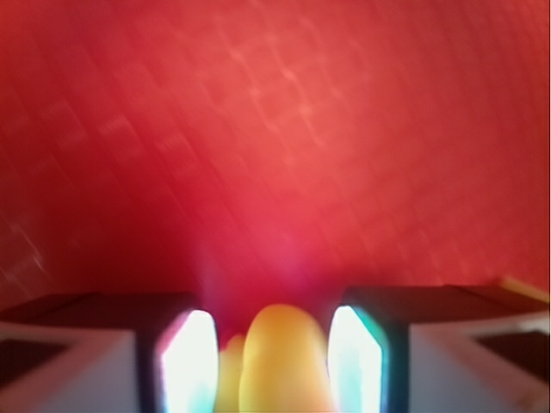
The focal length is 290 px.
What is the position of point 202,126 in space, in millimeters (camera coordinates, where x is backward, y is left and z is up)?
(-69, 14, 20)

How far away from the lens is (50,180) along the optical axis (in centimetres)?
6.4

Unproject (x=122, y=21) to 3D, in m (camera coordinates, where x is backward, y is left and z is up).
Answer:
(-0.060, 0.031, 0.043)

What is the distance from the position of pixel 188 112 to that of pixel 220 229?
30 mm

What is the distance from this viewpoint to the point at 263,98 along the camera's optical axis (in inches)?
2.72

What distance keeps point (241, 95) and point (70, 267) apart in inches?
2.38

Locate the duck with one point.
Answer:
[280, 362]

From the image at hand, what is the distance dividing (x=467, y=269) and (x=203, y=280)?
0.086 meters

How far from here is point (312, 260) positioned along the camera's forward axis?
0.264 feet

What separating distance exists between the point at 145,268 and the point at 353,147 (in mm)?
64

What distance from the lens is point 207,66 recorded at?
0.066 metres

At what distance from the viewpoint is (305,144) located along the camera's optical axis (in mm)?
73

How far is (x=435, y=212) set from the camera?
8.7 centimetres

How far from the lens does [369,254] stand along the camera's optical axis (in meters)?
0.084

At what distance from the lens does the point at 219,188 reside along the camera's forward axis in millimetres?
72
